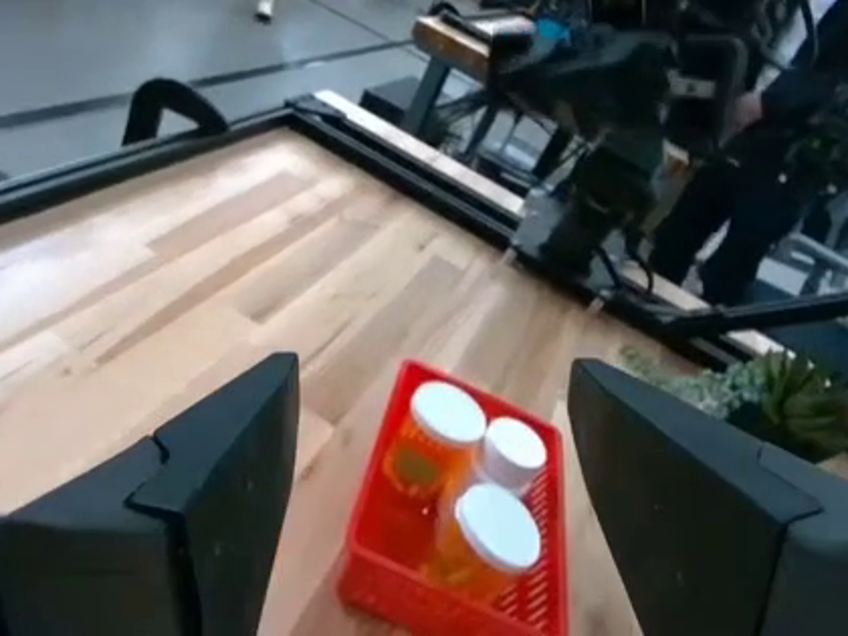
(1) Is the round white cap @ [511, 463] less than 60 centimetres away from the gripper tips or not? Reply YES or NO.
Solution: YES
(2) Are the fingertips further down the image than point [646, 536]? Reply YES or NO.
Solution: NO.
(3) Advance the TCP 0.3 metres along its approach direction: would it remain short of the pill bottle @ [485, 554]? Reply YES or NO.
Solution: NO
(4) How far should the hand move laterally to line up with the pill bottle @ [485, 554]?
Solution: I'd say 0.037 metres right.
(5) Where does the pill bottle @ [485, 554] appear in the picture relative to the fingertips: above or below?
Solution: In the picture, the pill bottle @ [485, 554] is below the fingertips.
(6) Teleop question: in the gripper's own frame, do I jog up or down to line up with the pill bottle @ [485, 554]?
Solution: It's down.
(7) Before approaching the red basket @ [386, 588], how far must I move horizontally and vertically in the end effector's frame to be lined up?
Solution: Move the gripper 0.009 metres left and 0.187 metres down.
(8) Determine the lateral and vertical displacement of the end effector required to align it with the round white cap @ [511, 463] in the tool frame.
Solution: You'd move 0.060 metres right and 0.163 metres down.
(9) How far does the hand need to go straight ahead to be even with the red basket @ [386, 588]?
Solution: It's 0.143 metres.
